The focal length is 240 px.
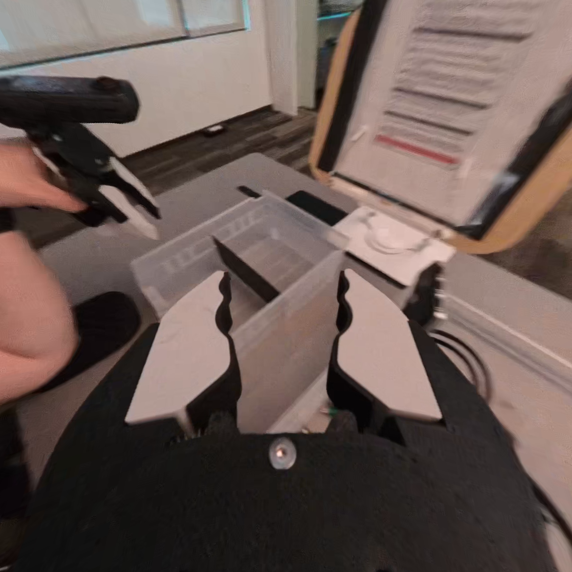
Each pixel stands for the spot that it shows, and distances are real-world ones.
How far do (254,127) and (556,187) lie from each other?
320.8 cm

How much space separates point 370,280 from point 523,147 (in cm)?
26.2

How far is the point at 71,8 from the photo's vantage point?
5.720 feet

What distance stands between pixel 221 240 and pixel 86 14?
2745 mm

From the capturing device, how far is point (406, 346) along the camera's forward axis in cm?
8.0

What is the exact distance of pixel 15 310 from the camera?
0.29m

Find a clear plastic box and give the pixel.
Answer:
(278, 222)

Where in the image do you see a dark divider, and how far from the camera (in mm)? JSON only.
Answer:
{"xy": [247, 272], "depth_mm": 416}

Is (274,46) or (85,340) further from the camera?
(274,46)

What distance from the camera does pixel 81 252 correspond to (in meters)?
0.54

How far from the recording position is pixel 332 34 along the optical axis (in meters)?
2.92

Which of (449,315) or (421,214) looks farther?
(449,315)

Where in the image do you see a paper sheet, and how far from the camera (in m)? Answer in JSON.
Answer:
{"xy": [439, 102], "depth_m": 0.299}

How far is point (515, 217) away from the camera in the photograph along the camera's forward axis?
0.941 ft

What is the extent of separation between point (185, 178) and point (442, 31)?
2.25 meters

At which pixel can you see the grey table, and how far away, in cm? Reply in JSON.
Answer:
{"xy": [198, 192], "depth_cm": 67.4}

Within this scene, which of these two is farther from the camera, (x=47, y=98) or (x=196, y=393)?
(x=47, y=98)

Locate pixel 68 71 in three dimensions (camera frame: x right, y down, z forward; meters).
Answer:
(-1.674, -1.656, 1.851)

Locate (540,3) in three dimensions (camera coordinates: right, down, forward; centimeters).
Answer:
(23.9, -26.5, 22.5)

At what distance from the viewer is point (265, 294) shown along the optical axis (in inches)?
16.41

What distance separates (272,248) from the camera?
1.723 ft
